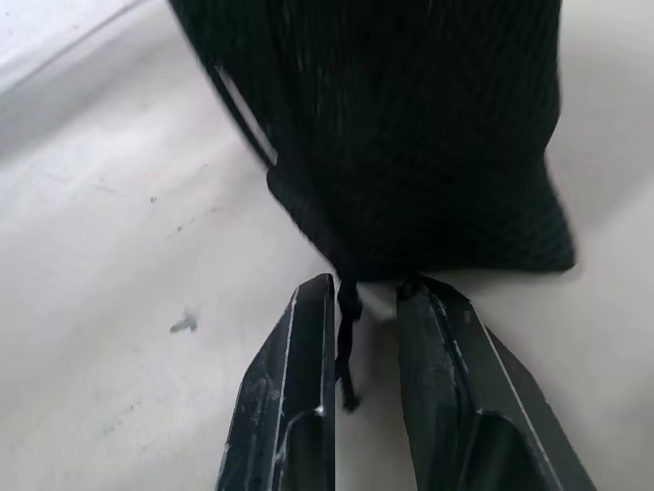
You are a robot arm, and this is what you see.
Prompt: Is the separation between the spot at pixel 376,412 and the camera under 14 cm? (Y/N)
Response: Y

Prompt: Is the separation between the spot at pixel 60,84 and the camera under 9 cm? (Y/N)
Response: N

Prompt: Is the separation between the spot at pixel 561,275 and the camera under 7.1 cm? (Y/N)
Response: N

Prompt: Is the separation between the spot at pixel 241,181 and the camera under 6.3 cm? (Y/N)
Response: N

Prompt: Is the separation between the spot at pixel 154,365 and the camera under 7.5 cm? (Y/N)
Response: N

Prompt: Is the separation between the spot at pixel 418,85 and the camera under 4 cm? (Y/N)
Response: N

